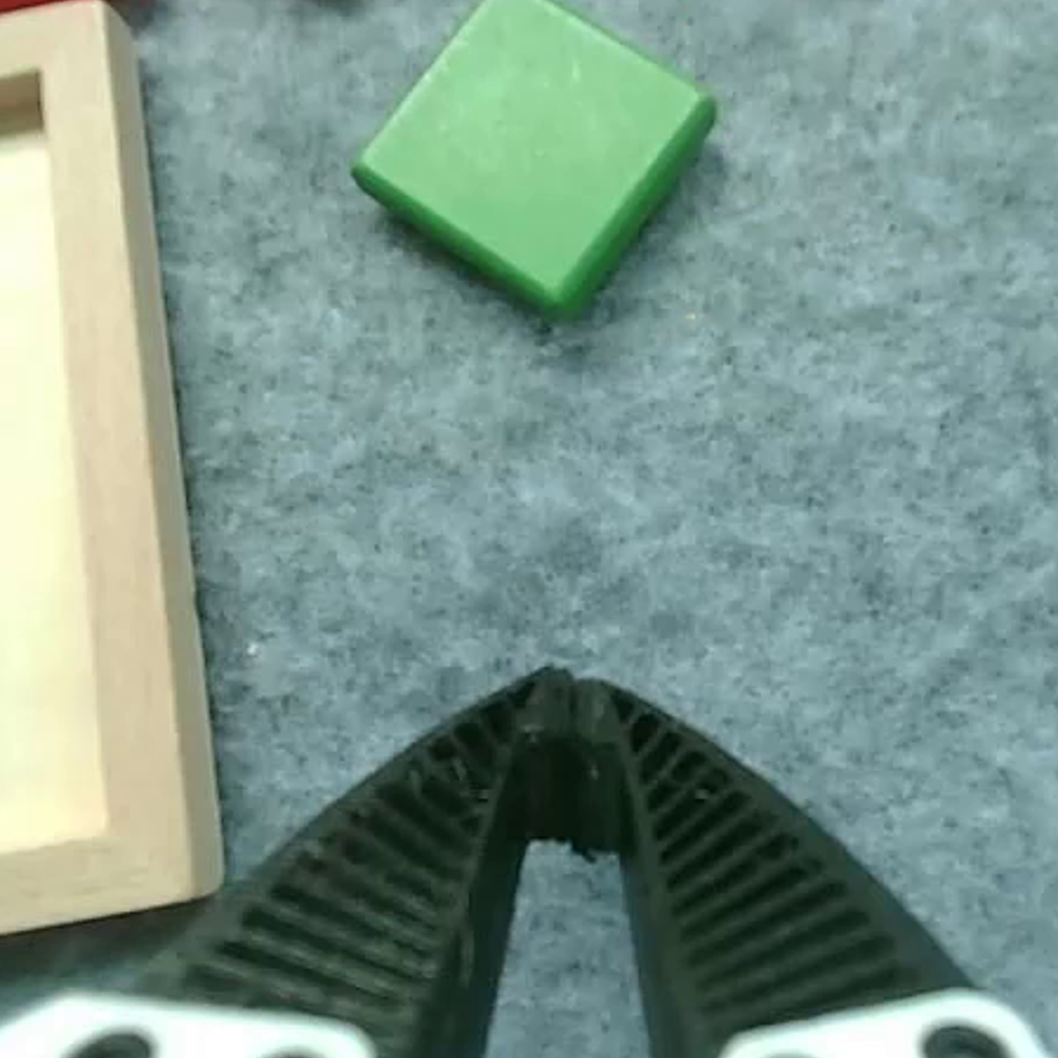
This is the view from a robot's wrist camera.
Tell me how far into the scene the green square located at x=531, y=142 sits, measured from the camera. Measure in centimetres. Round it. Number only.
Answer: 14
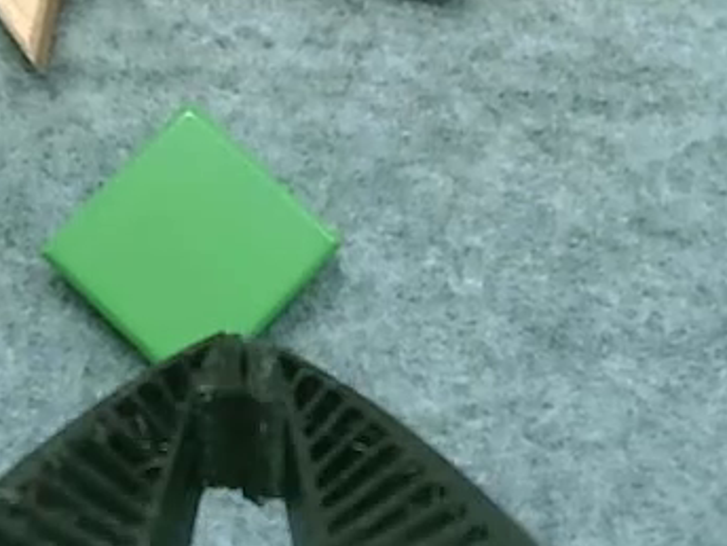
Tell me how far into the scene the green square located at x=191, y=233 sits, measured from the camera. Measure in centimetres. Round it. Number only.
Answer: 16
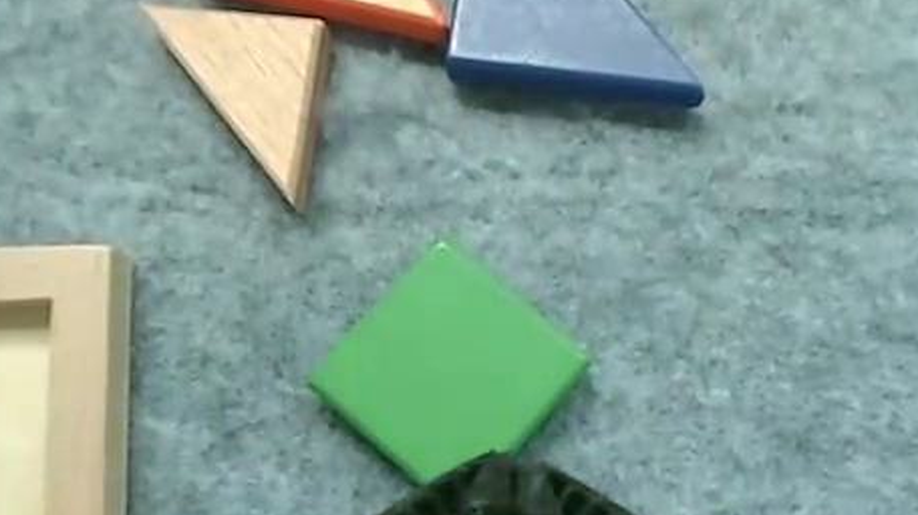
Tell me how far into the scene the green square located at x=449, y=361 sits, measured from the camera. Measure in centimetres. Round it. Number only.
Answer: 16
